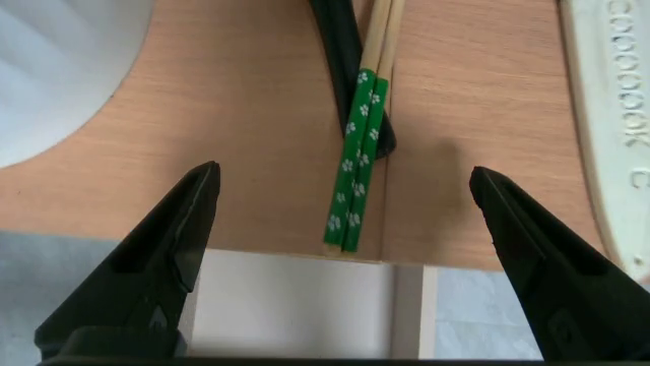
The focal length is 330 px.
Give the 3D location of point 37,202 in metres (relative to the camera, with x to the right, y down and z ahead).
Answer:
(-0.138, 0.011, 0.160)

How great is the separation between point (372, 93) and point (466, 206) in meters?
0.08

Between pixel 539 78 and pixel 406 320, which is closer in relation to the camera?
pixel 539 78

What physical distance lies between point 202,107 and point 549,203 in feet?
0.63

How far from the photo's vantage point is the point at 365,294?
563mm

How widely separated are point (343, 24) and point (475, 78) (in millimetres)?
83

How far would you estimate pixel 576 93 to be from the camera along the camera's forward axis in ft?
0.61

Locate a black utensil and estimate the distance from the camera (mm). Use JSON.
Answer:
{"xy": [340, 61], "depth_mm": 169}

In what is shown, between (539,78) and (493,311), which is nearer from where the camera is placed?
(539,78)

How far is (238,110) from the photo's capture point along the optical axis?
0.571 feet

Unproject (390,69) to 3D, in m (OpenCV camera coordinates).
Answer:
(0.036, -0.060, 0.178)

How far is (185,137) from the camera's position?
169mm

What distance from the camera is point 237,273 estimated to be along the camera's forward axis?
1.797 ft

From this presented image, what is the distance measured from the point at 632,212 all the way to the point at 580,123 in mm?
54

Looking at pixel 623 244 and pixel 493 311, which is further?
pixel 493 311

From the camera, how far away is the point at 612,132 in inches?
7.13

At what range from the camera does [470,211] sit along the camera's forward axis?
176mm

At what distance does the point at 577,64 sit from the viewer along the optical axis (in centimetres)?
18.6
